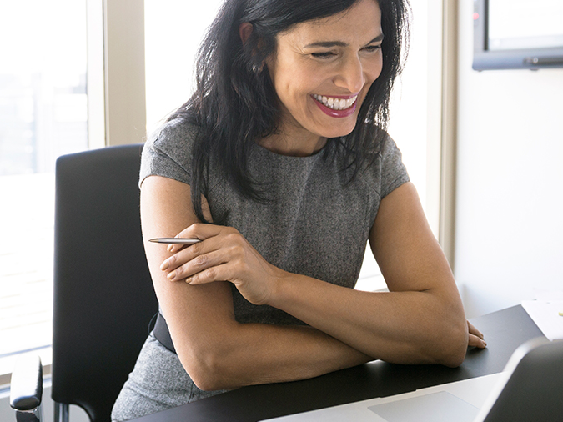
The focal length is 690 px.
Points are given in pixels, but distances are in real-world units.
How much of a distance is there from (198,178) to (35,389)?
0.45 metres

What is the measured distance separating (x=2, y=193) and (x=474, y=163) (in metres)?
1.83

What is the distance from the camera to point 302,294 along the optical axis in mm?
1113

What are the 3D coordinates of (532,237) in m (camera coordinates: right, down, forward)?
(0.95, 0.10, 2.70)

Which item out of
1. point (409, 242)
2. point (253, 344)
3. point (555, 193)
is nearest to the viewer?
point (253, 344)

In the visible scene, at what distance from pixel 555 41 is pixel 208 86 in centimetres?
162

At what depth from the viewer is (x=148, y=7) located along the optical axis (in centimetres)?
215

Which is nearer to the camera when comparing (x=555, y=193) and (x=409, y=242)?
(x=409, y=242)

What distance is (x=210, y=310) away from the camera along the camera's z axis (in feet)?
3.60

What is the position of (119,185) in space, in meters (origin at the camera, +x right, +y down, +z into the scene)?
(-0.32, -0.05, 1.37)

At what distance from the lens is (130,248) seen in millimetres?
1376

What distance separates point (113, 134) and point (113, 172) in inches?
28.8

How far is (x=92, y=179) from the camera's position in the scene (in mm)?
1344

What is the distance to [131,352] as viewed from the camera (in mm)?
1394

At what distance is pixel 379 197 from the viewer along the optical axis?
139cm

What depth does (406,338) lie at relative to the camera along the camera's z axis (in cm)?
113

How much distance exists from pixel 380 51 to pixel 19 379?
888 millimetres

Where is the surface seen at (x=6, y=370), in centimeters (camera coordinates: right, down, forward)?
(-78, 45, 194)

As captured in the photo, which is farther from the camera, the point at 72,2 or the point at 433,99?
the point at 433,99

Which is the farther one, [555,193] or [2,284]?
[555,193]

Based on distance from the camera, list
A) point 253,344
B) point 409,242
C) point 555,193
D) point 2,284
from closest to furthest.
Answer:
point 253,344
point 409,242
point 2,284
point 555,193

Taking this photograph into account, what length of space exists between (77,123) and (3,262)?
47 cm

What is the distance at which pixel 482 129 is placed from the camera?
282 centimetres
